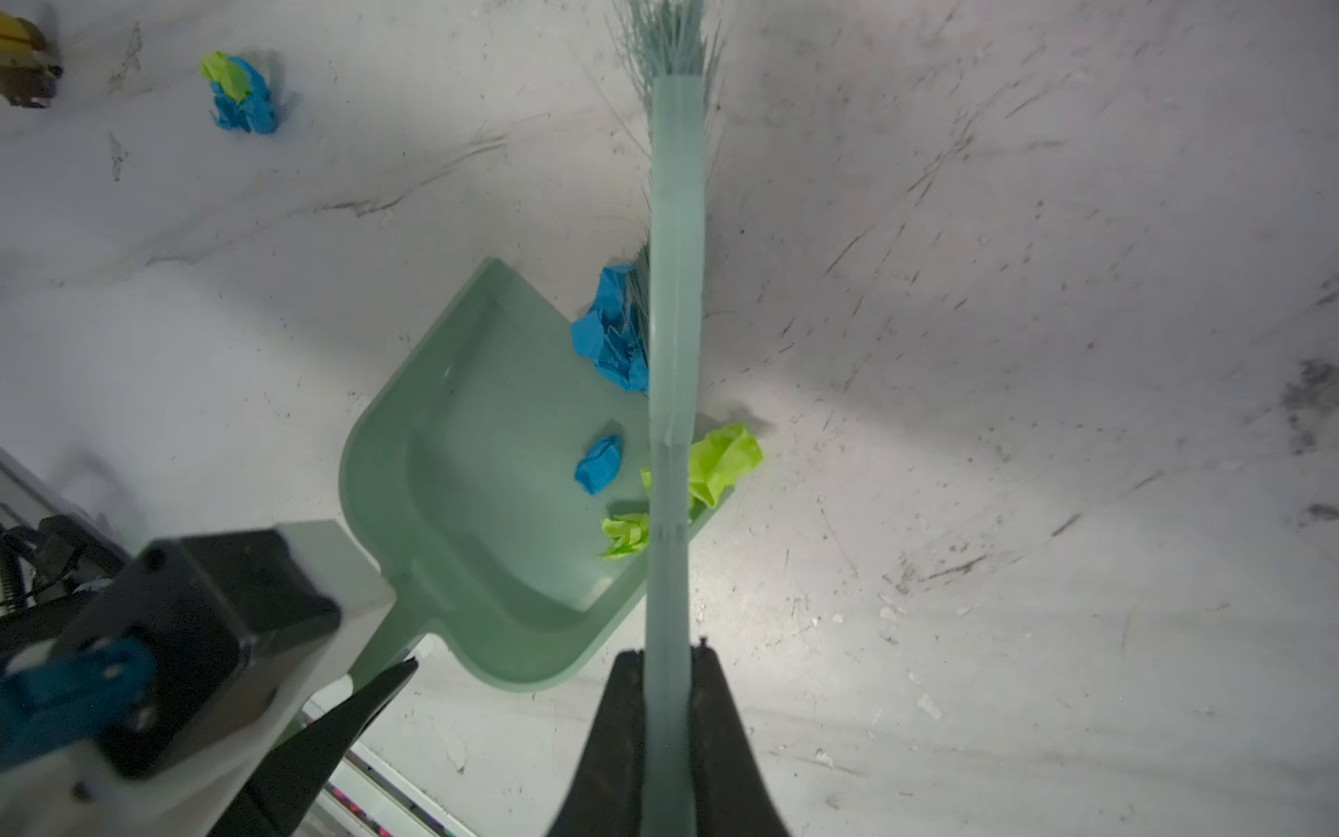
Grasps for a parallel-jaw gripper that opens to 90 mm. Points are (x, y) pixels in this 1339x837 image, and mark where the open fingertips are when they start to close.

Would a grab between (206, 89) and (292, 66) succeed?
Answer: Yes

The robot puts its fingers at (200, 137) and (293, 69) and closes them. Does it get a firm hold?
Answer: Yes

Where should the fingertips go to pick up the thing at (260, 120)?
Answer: [[207, 104], [287, 97]]

